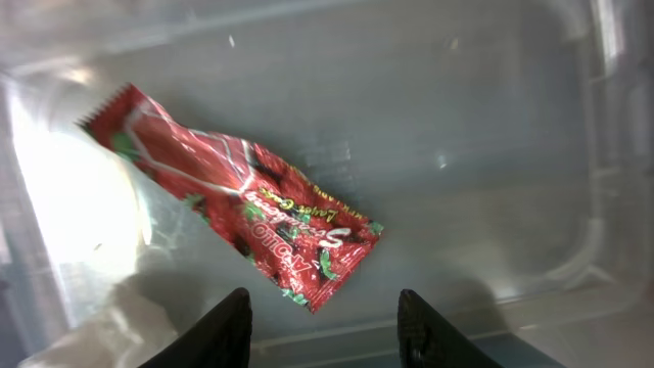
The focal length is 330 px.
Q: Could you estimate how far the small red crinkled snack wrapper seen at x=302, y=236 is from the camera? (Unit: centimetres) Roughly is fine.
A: 15
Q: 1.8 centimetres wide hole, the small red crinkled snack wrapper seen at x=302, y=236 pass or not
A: No
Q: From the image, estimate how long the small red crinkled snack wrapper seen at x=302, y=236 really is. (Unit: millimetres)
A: 136
